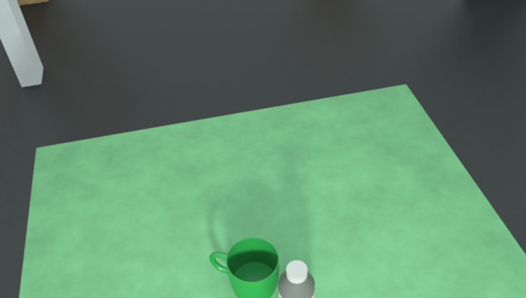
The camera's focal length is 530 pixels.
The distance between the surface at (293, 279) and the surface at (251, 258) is 15.7 centimetres.
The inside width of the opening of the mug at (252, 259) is 8.0 centimetres.
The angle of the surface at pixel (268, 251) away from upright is 2 degrees.
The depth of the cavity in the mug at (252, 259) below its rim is 6.2 centimetres.
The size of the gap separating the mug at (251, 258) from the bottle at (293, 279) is 1.5 centimetres.
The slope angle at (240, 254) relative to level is 87 degrees.
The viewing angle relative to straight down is 46 degrees.
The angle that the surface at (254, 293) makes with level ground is 87 degrees.
